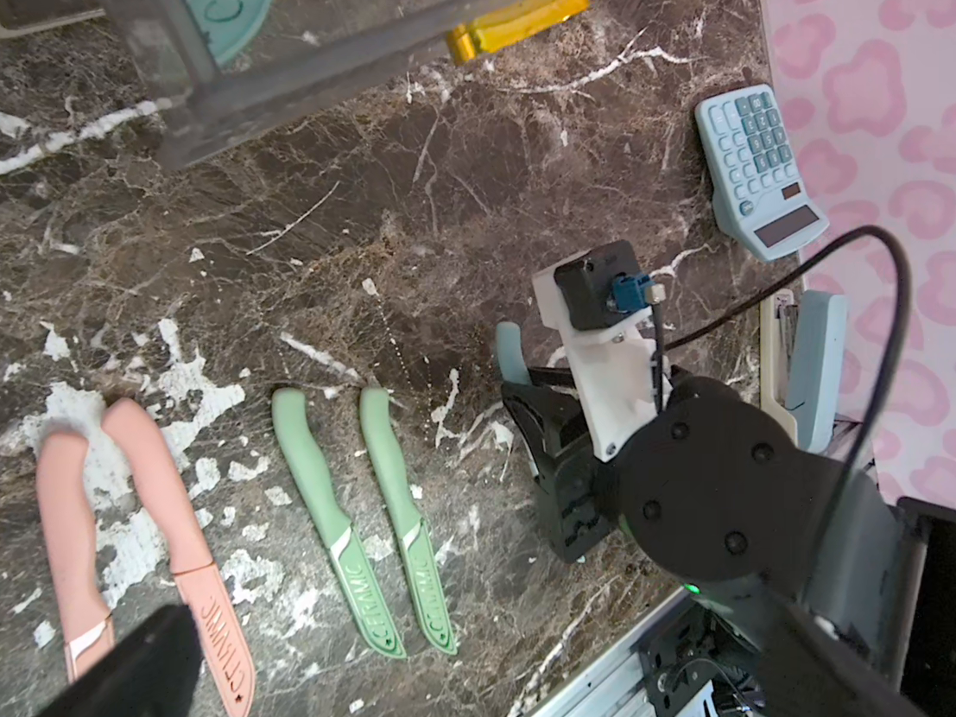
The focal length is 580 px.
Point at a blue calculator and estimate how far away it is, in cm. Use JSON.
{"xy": [769, 216], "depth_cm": 53.5}
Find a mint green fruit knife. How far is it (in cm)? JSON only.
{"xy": [303, 457], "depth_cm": 31.4}
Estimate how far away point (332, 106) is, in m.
0.337
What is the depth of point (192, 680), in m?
0.093
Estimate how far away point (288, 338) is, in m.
0.321
